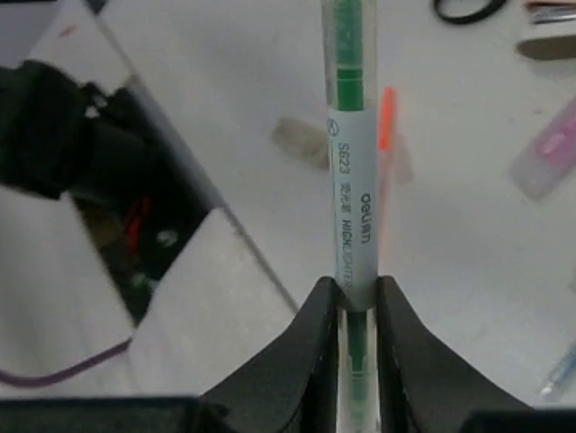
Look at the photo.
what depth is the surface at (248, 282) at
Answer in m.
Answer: 0.437
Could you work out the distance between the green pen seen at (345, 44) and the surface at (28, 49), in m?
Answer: 0.713
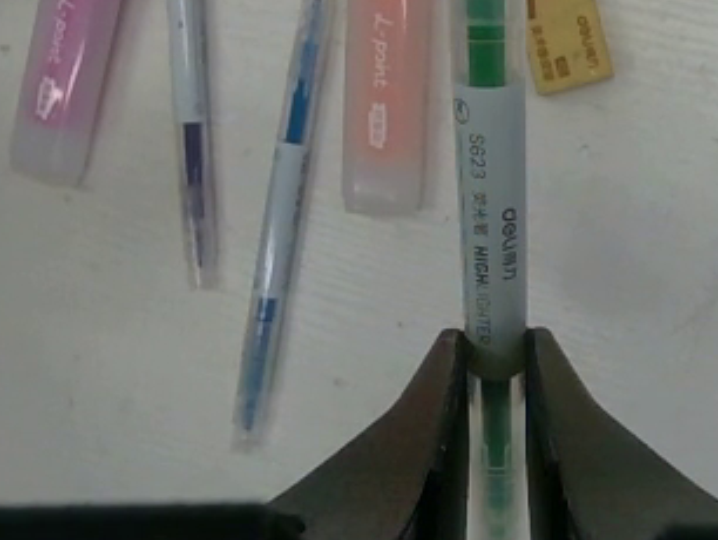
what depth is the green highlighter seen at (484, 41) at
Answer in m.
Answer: 0.114
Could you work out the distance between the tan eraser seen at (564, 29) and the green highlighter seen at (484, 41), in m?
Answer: 0.143
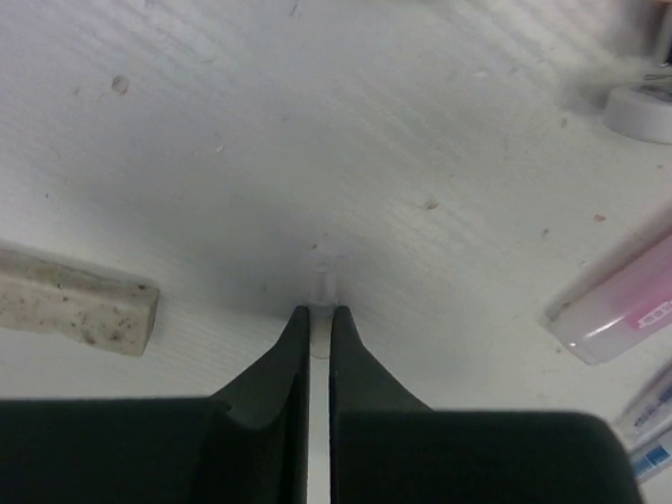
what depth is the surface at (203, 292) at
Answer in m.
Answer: 0.145
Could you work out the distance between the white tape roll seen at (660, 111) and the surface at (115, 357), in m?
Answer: 0.170
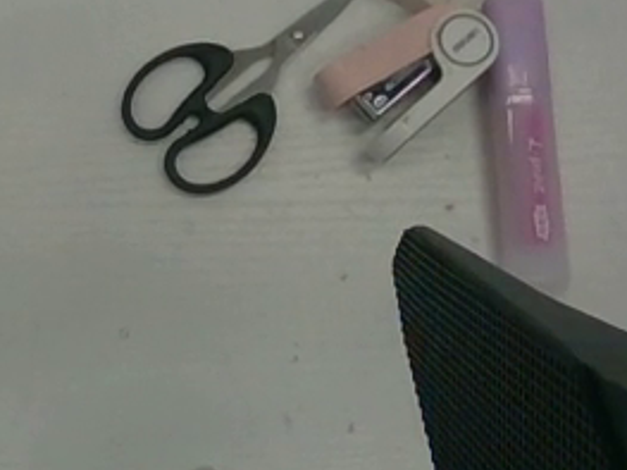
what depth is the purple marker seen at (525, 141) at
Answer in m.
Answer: 0.368
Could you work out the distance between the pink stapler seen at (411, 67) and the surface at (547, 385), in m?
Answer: 0.267
